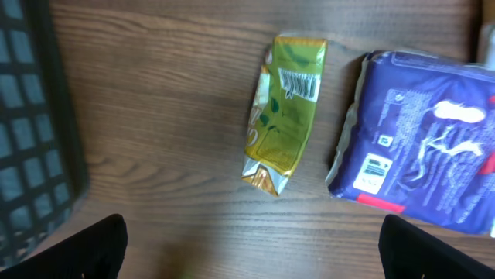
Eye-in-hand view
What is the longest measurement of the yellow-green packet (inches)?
Based on the photo, the length of the yellow-green packet is estimated at 4.9 inches.
